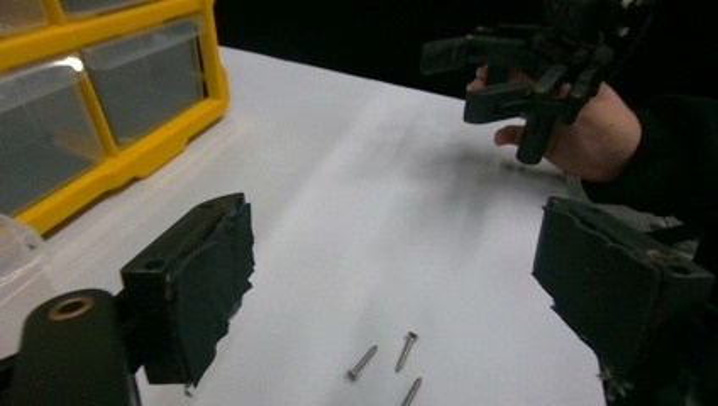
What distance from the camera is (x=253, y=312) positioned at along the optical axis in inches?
8.88

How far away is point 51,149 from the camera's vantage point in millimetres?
239

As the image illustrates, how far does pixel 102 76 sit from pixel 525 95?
0.956 ft

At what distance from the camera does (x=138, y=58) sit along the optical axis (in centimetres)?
26.6

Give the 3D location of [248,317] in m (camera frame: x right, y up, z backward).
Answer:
(-0.067, -0.069, -0.223)

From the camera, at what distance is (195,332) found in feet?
0.23

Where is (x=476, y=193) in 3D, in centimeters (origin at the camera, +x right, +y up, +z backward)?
(10.8, 0.9, -33.9)

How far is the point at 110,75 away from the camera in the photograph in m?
0.26

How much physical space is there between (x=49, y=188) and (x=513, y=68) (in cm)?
35.4

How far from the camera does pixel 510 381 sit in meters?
0.21

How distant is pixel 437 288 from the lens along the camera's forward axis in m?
0.26

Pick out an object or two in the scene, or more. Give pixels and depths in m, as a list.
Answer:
- screws (407,351): 0.217 m

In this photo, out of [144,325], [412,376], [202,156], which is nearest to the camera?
[144,325]

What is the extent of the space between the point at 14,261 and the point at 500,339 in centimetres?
24.2

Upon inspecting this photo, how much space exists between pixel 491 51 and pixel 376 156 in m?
0.14

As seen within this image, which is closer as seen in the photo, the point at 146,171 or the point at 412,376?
the point at 412,376

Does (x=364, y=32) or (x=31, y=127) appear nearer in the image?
(x=31, y=127)

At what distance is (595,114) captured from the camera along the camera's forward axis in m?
0.28
